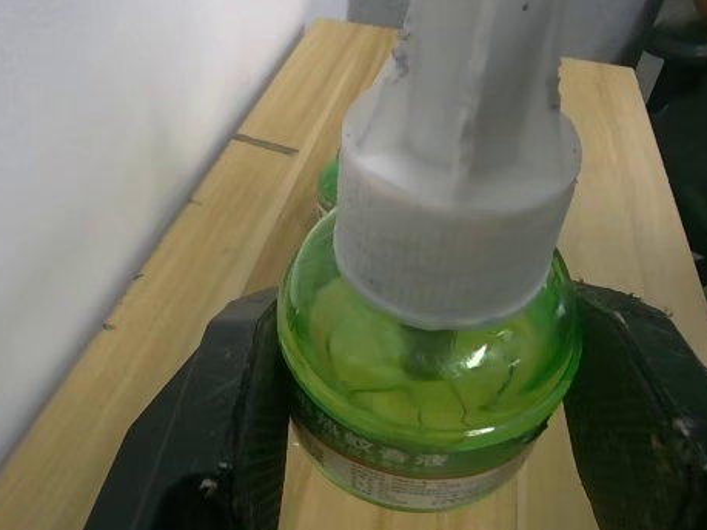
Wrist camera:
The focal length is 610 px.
[INFO] the white screw cap seen at (473, 119) camera depth: 5.4 cm
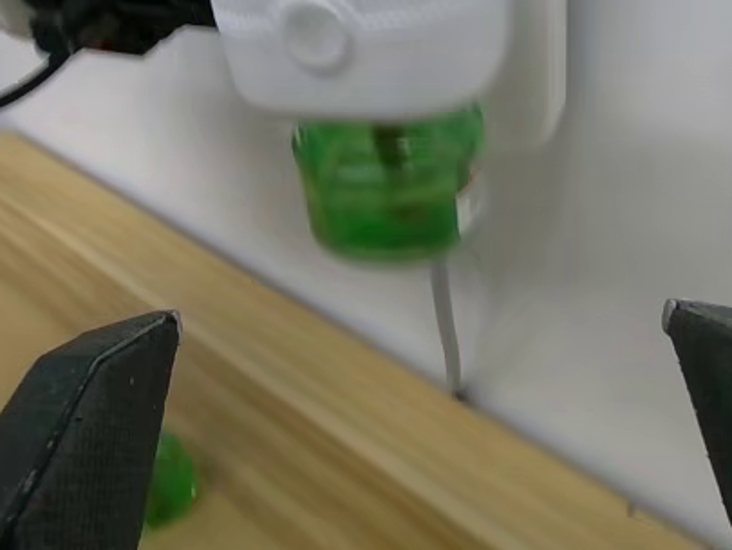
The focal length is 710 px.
[INFO] the surface at (597, 136) camera depth: 24.2 cm
